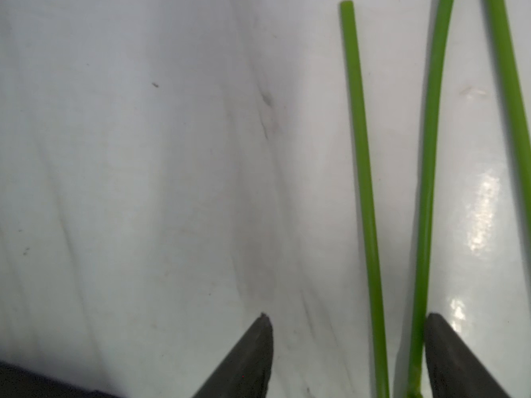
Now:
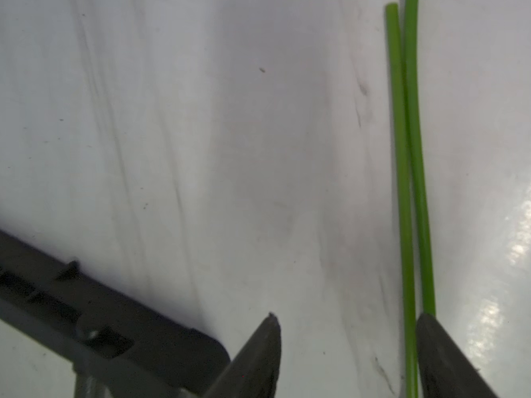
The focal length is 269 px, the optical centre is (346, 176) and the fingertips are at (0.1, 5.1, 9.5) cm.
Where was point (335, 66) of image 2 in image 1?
[235, 76]
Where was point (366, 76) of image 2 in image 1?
[268, 86]
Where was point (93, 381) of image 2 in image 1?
out of view
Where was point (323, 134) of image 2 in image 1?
[229, 150]
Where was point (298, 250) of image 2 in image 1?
[213, 281]
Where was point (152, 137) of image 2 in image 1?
[30, 169]
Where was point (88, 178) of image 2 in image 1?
out of view
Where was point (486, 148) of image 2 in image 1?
[397, 152]
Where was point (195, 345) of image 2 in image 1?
out of view
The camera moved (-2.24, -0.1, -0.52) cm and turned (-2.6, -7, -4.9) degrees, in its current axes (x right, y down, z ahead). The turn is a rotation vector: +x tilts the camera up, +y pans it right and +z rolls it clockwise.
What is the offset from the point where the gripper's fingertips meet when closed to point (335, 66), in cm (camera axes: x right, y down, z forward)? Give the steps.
Match in image 1: (235, 76)
Lens distortion: small
Corrected for the turn = (235, 76) rotated by (2.6, 7, 4.9) degrees = (279, 59)
Parallax in x = 279 − 335 = -56 px
Pixels from centre = 279 − 346 = -67 px
Depth = (focal length × move right − pixels from centre × move ahead) ÷ parallax = (269 × (-2.24) − (-67) × (-0.52)) ÷ (-56) = (-602.56 − 34.84) ÷ (-56) = -637.4 ÷ (-56) = 11.4 cm
Right of the camera ≈ -0.4 cm
Down from the camera ≈ -4.4 cm
Offset = (right, down, depth) − fingertips = (-0.4, -4.4, 11.4) − (0.1, 5.1, 9.5) = (-0.5, -9.5, 1.9) cm
Is that point where the fingertips would close? no
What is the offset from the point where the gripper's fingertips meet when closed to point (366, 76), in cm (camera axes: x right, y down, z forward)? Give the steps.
Match in image 1: (268, 86)
Lens distortion: small
Corrected for the turn = (268, 86) rotated by (2.6, 7, 4.9) degrees = (310, 70)
Parallax in x = 310 − 366 = -56 px
Pixels from centre = 310 − 346 = -36 px
Depth = (focal length × move right − pixels from centre × move ahead) ÷ parallax = (269 × (-2.24) − (-36) × (-0.52)) ÷ (-56) = (-602.56 − 18.72) ÷ (-56) = -621.28 ÷ (-56) = 11.1 cm
Right of the camera ≈ 0.9 cm
Down from the camera ≈ -3.9 cm
Offset = (right, down, depth) − fingertips = (0.9, -3.9, 11.1) − (0.1, 5.1, 9.5) = (0.8, -9.0, 1.6) cm
Is that point where the fingertips would close? no
